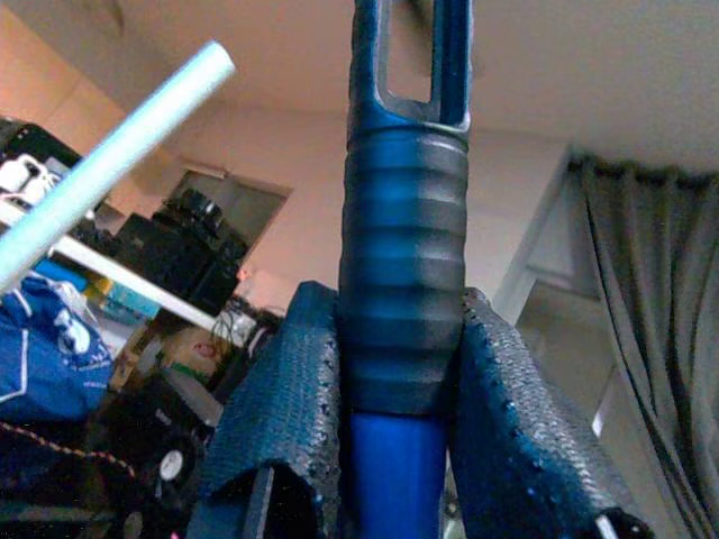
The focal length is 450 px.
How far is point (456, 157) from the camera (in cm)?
8.0
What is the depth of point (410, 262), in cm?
7.6
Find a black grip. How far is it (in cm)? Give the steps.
Pixel: (406, 167)
Edge pixels: (345, 203), (465, 208)
Span in pixels = √((465 - 345)² + (208 - 203)²) = 120 px
Actual span ≈ 2.2 cm
Distance from the camera = focal length × actual span / span in pixels = 450 × 2.2 / 120 = 8.3 cm
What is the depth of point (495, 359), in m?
0.069
